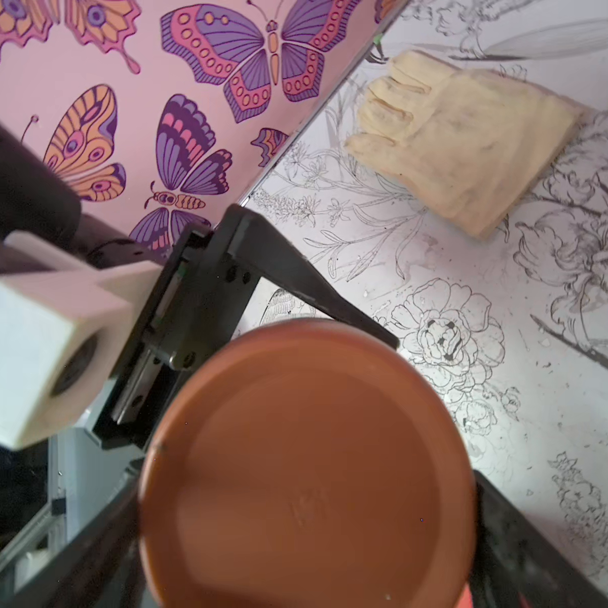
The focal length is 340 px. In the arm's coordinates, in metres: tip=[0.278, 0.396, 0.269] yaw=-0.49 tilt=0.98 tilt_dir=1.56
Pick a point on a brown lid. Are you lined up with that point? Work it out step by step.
Brown lid: pixel (306, 486)
Spot straight below the gripper: (308, 493)
Offset right in the picture ≈ 0.010 m
Offset up in the picture ≈ 0.003 m
Picture right, in the arm's axes = (cos(yaw), sin(yaw)) = (cos(-0.49), sin(-0.49)) = (0.882, -0.471)
Picture up, in the arm's axes = (-sin(yaw), cos(yaw)) = (0.471, 0.882)
Move = offset right × picture right + offset up × picture up = 0.010 × (0.882, -0.471) + 0.003 × (0.471, 0.882) = (0.010, -0.002) m
Target = tip + move = (0.278, 0.396) + (0.010, -0.002) = (0.288, 0.394) m
Distance to move = √(0.010² + (-0.002)²) = 0.010 m
Lined up (within 0.02 m)? 0.010 < 0.02, so yes
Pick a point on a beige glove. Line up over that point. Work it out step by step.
Beige glove: pixel (464, 134)
Spot straight below the gripper: (308, 493)
Offset right in the picture ≈ 0.037 m
Offset up in the picture ≈ 0.293 m
Picture right, in the arm's axes = (cos(yaw), sin(yaw)) = (cos(-0.49), sin(-0.49)) = (0.882, -0.471)
Picture up, in the arm's axes = (-sin(yaw), cos(yaw)) = (0.471, 0.882)
Move = offset right × picture right + offset up × picture up = 0.037 × (0.882, -0.471) + 0.293 × (0.471, 0.882) = (0.171, 0.241) m
Target = tip + move = (0.278, 0.396) + (0.171, 0.241) = (0.449, 0.637) m
Distance to move = √(0.171² + 0.241²) = 0.296 m
Lined up already (within 0.02 m)? 0.296 ≥ 0.02, so no
